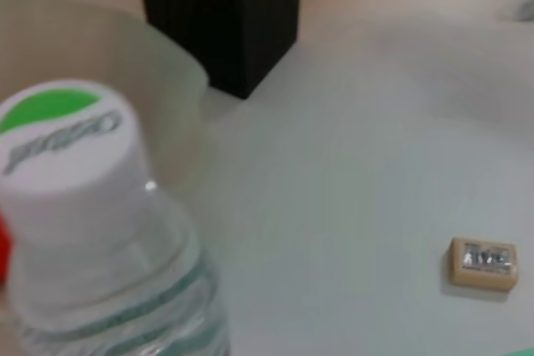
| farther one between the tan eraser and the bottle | The tan eraser |
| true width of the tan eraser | 3 centimetres |
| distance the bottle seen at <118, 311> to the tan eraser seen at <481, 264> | 21 centimetres |
